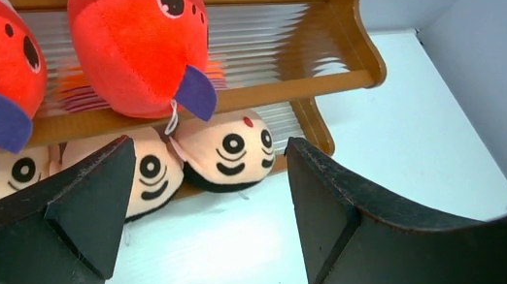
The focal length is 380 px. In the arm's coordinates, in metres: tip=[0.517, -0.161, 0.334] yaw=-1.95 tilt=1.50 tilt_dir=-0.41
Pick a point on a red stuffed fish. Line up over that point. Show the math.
Red stuffed fish: at (139, 23)
Spot straight below the gripper: (117, 277)
Gap right in the image ≈ -0.032 m (as if seen from straight overhead; perspective puts the point's pixel right of the landing spot)
Gap up in the image ≈ 0.099 m
Image right, in the arm's axes = (cos(yaw), sin(yaw)) = (cos(-1.95), sin(-1.95)) = (-0.370, -0.929)
Image up, in the arm's axes = (-sin(yaw), cos(yaw)) = (0.929, -0.370)
Move = gap right · image right + gap up · image up = -0.032 · (-0.370, -0.929) + 0.099 · (0.929, -0.370) = (0.104, -0.007) m
Target = tip + move = (0.517, -0.161) + (0.104, -0.007) = (0.621, -0.168) m
Length of the move = √(0.104² + (-0.007)²) = 0.104 m
Lined up before moving (within 0.02 m)? 0.104 ≥ 0.02, so no
